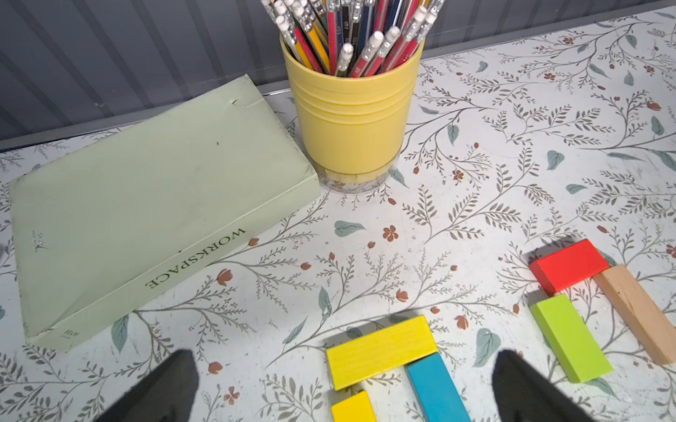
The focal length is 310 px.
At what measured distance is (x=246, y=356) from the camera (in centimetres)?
28.5

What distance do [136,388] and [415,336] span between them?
23.1 centimetres

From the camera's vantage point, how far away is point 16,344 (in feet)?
0.979

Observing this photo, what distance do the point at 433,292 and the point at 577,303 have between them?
130 millimetres

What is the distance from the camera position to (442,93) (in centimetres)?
42.1

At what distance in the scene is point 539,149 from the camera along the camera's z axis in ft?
1.215

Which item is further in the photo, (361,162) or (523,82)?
(523,82)

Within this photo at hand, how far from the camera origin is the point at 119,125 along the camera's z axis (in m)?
0.440

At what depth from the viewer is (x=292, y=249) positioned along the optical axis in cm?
32.8

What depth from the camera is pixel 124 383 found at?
281 mm

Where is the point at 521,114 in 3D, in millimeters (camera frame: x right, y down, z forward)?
(240, -119, 397)

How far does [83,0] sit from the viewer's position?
33.5 cm

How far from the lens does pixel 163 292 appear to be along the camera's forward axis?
0.312 metres

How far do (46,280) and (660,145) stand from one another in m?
0.660

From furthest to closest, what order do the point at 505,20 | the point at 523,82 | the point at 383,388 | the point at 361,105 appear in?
the point at 505,20, the point at 523,82, the point at 383,388, the point at 361,105

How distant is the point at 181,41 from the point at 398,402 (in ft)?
1.486

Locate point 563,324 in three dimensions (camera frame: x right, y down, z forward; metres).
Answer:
(0.191, 0.089, 0.270)

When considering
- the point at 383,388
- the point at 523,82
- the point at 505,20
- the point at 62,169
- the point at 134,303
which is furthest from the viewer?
the point at 505,20

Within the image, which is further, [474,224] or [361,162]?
[474,224]

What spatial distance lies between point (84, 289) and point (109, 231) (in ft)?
0.165

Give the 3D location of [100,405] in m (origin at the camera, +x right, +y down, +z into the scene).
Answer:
(-0.196, 0.150, 0.274)

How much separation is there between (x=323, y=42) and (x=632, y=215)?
36.0 centimetres

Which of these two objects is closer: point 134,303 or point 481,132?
point 134,303
